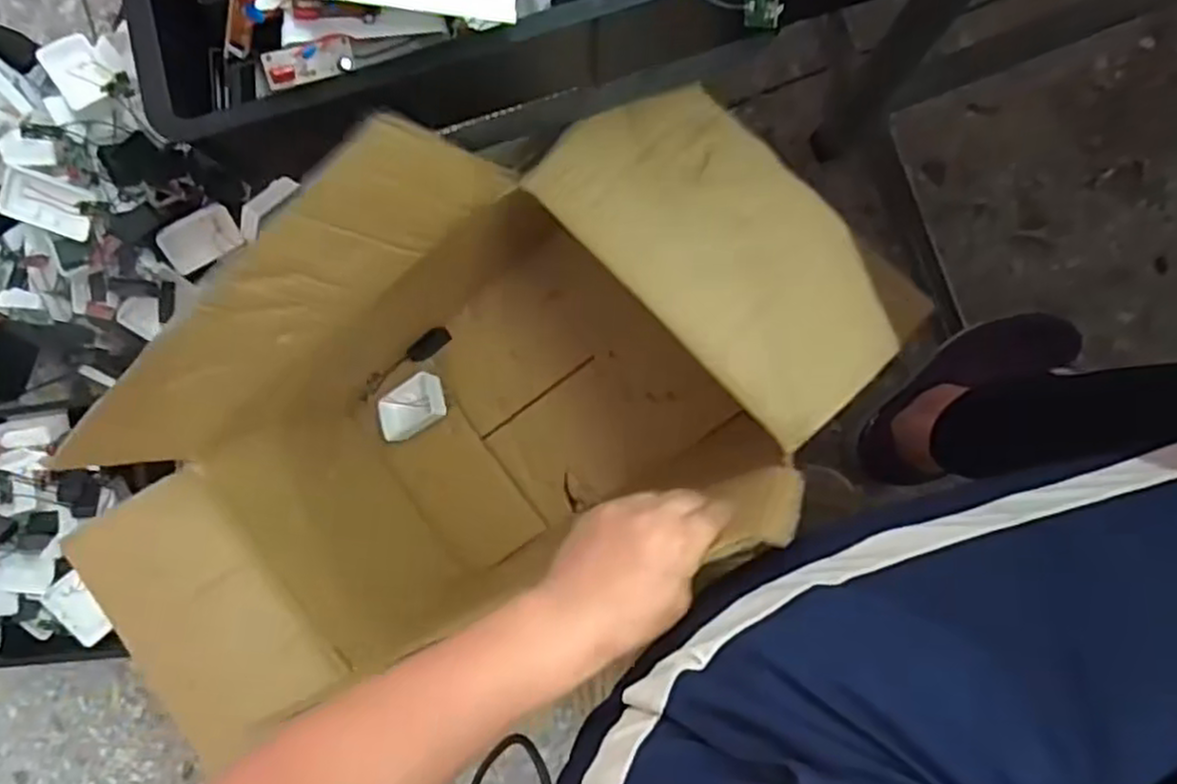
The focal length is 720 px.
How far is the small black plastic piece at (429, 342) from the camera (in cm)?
86.3
